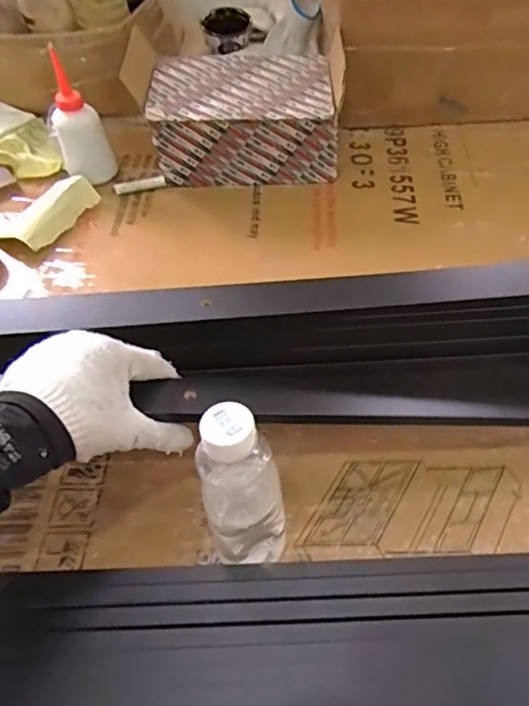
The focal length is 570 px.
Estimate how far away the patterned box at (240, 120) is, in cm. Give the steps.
Edge pixels: (143, 114), (337, 114)
Real size ≈ 25.4 cm
Size in pixels = 337 − 143 = 194 px
Distance = focal length × real size / size in pixels = 570 × 25.4 / 194 = 74.6 cm
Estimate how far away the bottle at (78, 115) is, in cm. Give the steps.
Edge pixels: (48, 44), (104, 184)
Real size ≈ 18.3 cm
Size in pixels = √((104 − 48)² + (184 − 44)²) = 151 px
Distance = focal length × real size / size in pixels = 570 × 18.3 / 151 = 69.1 cm
